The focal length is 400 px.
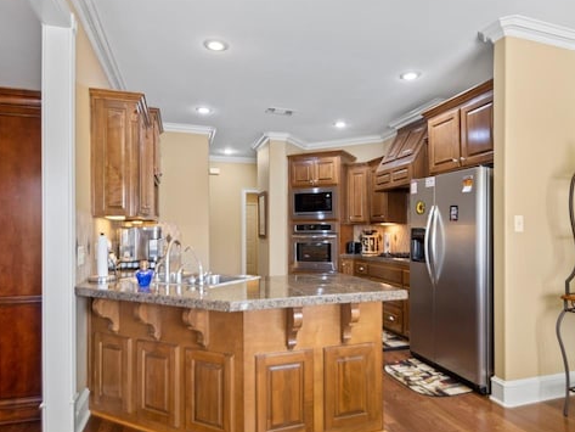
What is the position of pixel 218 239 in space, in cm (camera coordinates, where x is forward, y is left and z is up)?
(769, 133, -45)

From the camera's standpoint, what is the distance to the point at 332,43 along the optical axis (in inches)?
123

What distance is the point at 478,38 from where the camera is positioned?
300 cm

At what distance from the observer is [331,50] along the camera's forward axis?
3252 millimetres

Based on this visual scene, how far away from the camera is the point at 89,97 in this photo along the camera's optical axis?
2.86 meters

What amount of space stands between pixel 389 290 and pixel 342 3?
1847 millimetres

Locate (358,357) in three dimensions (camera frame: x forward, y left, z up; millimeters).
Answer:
(2337, -423, -844)

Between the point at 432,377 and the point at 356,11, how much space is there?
2.92 m

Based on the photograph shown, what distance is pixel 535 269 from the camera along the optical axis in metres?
2.86

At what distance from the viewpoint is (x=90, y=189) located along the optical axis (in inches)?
111

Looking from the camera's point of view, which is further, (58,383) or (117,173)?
(117,173)

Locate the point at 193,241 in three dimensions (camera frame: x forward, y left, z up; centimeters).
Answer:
(554, 129, -36)

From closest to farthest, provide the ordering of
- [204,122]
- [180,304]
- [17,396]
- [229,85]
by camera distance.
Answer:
1. [180,304]
2. [17,396]
3. [229,85]
4. [204,122]

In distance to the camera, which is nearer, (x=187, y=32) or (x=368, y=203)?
(x=187, y=32)

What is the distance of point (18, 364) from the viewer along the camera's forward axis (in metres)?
2.65

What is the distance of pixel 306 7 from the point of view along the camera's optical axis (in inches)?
104

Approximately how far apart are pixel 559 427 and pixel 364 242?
12.2 feet

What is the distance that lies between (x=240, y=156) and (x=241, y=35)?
4710 millimetres

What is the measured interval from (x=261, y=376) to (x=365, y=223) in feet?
12.7

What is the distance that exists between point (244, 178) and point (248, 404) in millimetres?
6001

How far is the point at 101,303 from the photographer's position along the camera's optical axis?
99.6 inches

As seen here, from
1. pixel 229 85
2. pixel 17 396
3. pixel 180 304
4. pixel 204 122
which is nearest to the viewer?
pixel 180 304

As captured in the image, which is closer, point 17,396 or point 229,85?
point 17,396
